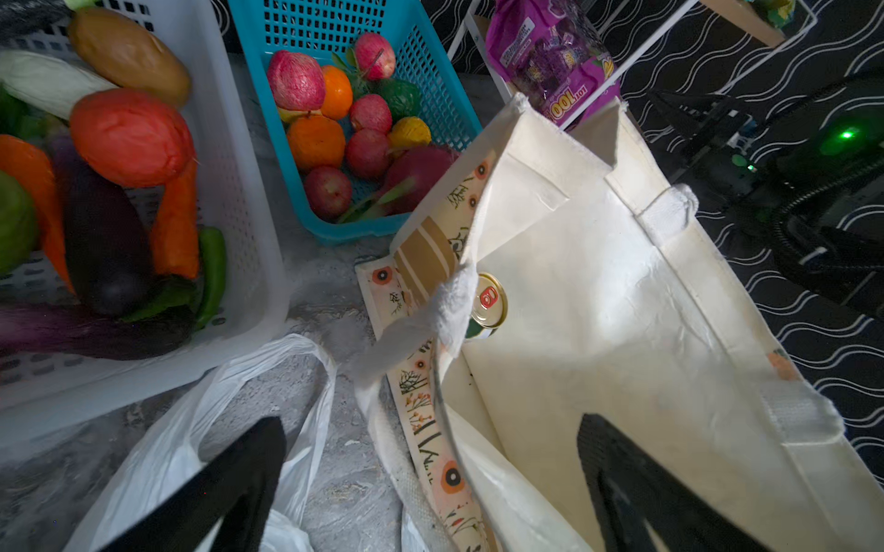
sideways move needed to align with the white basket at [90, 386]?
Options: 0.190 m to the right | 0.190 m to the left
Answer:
0.190 m to the left
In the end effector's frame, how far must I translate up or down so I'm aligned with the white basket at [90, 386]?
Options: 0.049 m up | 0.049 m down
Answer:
0.049 m down
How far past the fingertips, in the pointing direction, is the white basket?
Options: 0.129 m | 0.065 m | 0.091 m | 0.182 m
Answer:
0.065 m
